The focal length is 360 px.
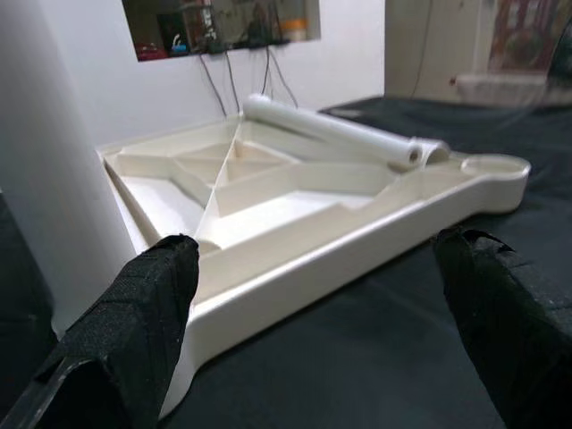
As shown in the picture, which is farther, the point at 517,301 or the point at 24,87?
the point at 24,87

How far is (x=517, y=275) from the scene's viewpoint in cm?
7.1

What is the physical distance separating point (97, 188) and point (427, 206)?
218 mm

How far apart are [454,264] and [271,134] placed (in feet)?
1.323

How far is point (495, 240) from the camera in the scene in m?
0.086

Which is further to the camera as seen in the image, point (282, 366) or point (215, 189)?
point (215, 189)

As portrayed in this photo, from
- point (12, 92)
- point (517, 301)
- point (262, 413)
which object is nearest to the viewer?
point (517, 301)

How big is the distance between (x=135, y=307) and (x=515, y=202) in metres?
0.322

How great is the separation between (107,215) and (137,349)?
0.314 feet

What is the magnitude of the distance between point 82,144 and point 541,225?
311mm

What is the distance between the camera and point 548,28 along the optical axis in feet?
2.775

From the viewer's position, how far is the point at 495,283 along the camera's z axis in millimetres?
74

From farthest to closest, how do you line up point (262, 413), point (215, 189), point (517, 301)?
1. point (215, 189)
2. point (262, 413)
3. point (517, 301)

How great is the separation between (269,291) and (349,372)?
0.060 metres

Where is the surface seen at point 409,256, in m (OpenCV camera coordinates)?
(0.088, 0.032, 0.260)

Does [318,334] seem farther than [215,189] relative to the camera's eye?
No

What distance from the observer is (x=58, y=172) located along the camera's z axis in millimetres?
128

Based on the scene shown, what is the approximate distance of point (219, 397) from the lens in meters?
0.173

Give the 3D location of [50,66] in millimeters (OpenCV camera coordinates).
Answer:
(-79, -49, 120)

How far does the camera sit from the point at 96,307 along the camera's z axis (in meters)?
0.068

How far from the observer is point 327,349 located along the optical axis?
0.629ft

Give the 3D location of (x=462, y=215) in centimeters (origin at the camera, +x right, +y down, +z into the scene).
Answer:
(14.4, 0.3, 29.5)

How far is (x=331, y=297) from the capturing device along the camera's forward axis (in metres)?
0.229
